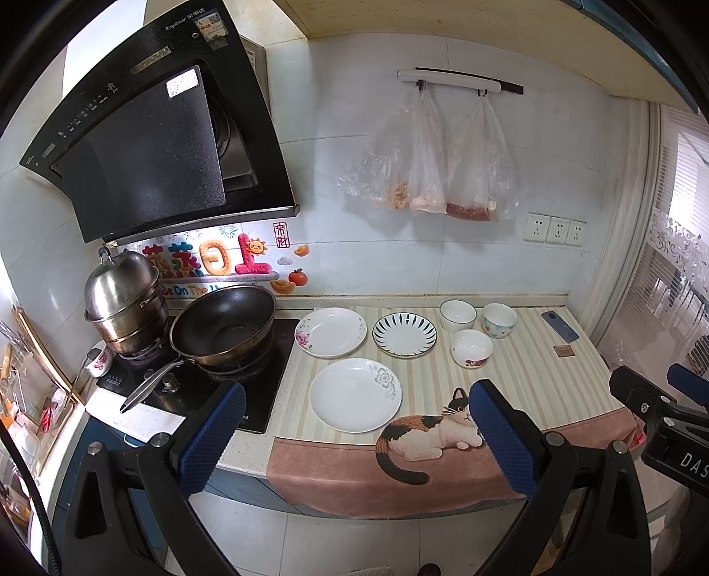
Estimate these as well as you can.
Question: Is pixel 408,184 more in the foreground than pixel 484,393? True or false?
Answer: false

Question: Is pixel 218,234 more in the foreground than pixel 200,291? True or false?
Answer: true

Question: Is pixel 185,173 more in the foreground than pixel 336,372? True or false?
Answer: true

Question: Would you say pixel 202,125 lies more than 72 cm from where the camera is? True or false?
Answer: false

